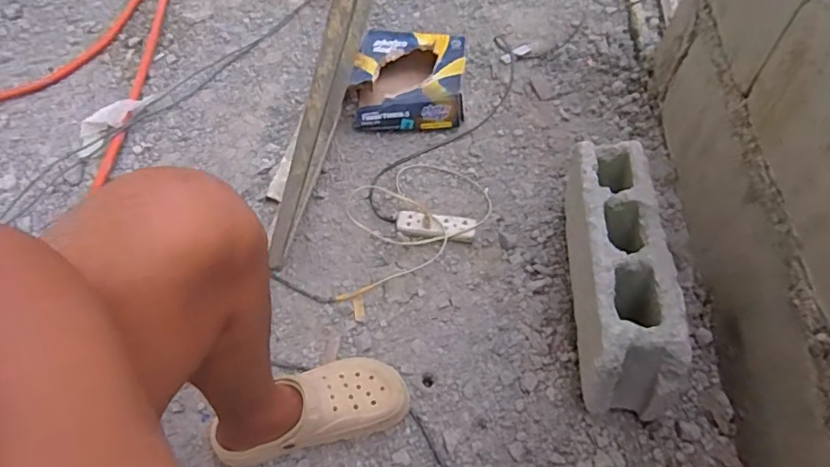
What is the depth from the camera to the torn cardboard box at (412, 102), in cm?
125.9
